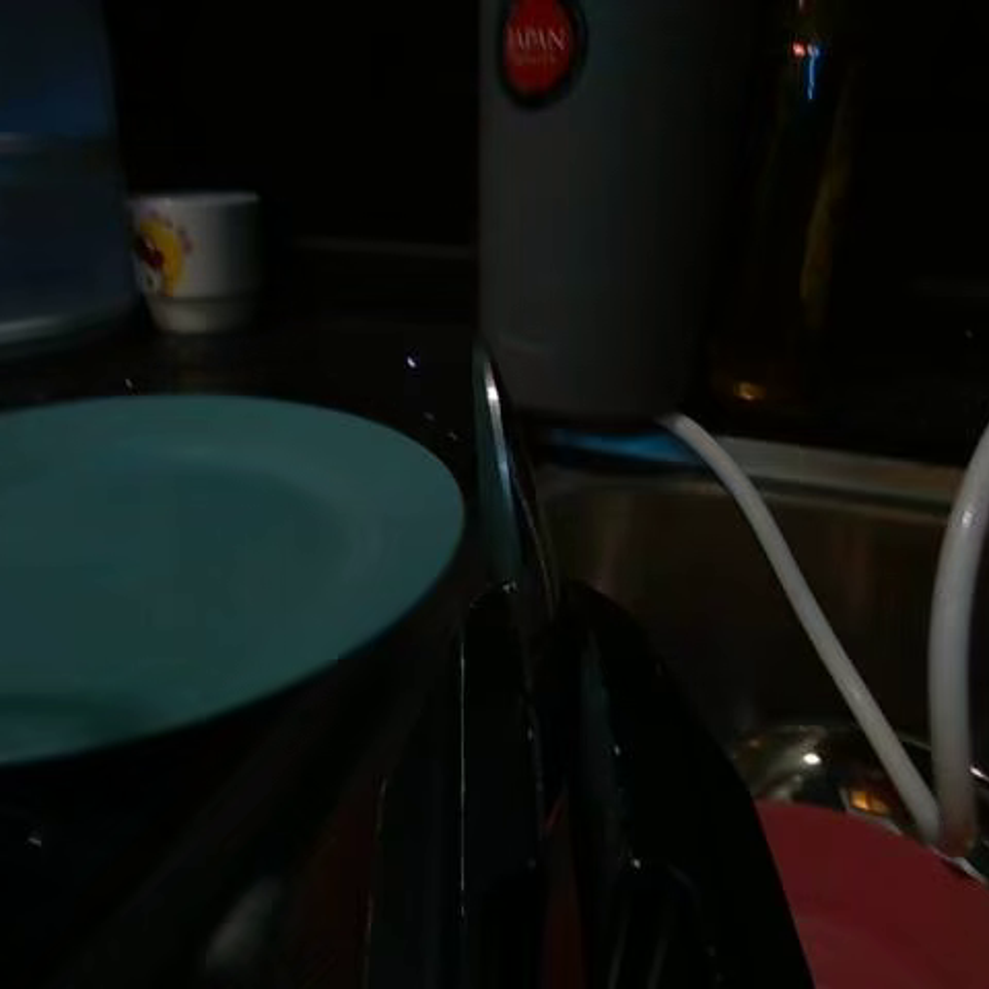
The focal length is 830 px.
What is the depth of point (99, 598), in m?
0.227
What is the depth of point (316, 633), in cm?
20.6
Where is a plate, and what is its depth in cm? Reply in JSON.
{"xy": [73, 577], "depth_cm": 23.4}
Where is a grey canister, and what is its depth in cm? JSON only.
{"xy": [608, 97], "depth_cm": 34.3}
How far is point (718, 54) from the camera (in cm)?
34.8
